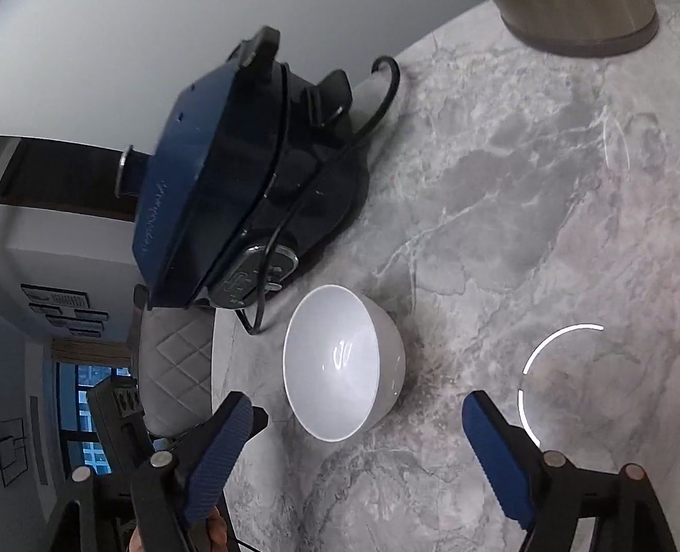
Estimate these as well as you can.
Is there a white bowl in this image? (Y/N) Y
